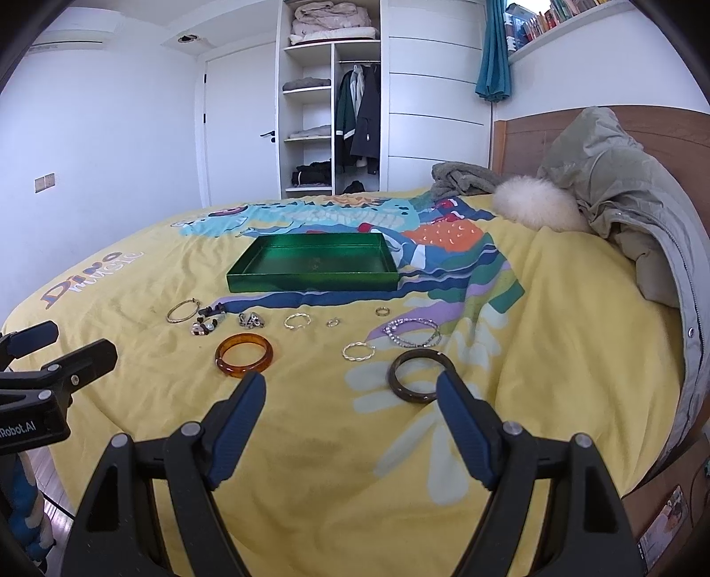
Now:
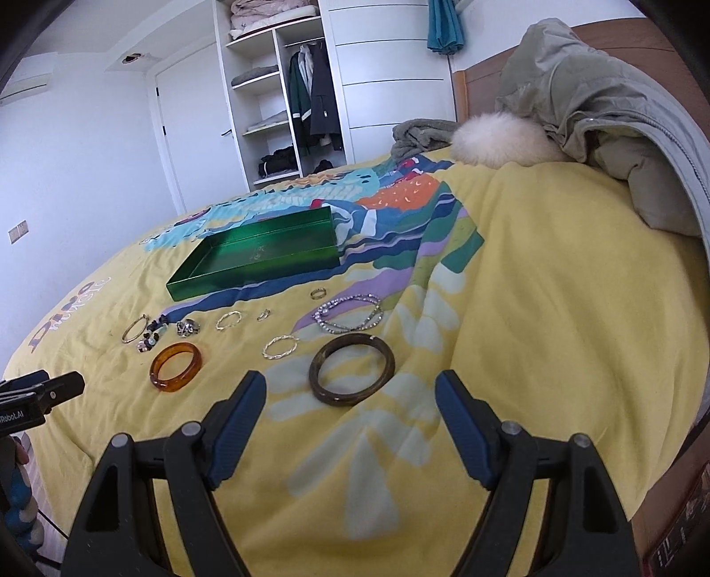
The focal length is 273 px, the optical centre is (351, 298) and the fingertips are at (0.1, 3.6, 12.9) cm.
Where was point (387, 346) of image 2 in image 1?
[451, 362]
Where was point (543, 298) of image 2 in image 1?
[568, 343]
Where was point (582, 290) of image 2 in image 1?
[594, 341]
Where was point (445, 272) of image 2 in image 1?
[492, 311]
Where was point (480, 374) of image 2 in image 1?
[524, 392]
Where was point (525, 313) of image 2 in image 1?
[556, 354]
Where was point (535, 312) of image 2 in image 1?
[563, 354]
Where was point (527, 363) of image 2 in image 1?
[557, 388]
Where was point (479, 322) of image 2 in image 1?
[522, 356]
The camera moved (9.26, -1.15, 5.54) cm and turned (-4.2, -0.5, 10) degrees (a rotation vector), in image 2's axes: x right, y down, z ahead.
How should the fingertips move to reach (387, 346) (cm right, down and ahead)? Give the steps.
Match in image 1: (451, 362)
Lens distortion: too large to triangulate
Depth by eye: about 24.0 cm
Right of the camera = (x - centre x) * depth / focal length = (387 - 351) * 24.0 / 273 = 3.2 cm
Down from the camera = (y - centre y) * depth / focal length = (346 - 298) * 24.0 / 273 = 4.2 cm
From the fingertips = (right, down, depth) - fingertips = (3.2, 4.2, 24.0) - (0.1, 3.6, 12.9) = (3.1, 0.6, 11.1) cm
Between the fingers? no
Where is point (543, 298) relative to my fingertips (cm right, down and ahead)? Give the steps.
Match in image 1: (568, 343)
Lens distortion: too large to triangulate
Depth by eye: about 15.7 cm
Right of the camera: about 13.5 cm
Down from the camera: about 0.0 cm
From the fingertips = (right, down, depth) - fingertips = (13.5, 0.0, 15.7) - (0.1, 3.6, 12.9) = (13.4, -3.6, 2.8) cm
Between the fingers? no
